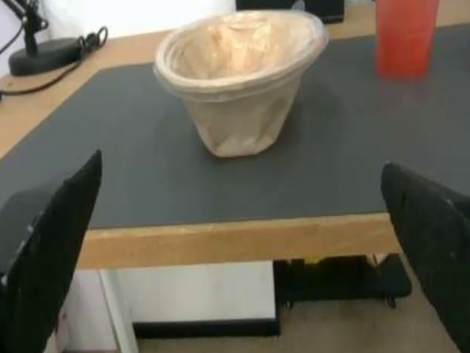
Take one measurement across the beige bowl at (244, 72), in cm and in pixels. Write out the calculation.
True size ≈ 14.7 cm
Edge pixels: (188, 112), (320, 19)
Size in the image = √((320 − 188)² + (112 − 19)²) = 161 px
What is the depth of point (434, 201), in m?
0.097
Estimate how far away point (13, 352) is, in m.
0.078
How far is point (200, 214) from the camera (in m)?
0.277
